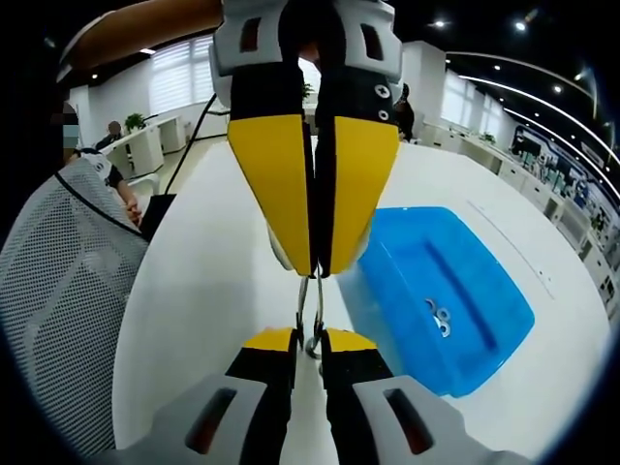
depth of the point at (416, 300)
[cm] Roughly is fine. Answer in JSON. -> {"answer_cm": 11}
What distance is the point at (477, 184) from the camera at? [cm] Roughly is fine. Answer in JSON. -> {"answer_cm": 46}
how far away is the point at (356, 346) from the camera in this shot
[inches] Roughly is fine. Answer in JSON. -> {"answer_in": 3}
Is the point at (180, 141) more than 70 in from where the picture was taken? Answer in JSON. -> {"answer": true}
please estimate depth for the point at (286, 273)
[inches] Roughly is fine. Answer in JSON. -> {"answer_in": 7}
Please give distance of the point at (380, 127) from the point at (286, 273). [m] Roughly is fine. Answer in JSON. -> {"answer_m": 0.16}
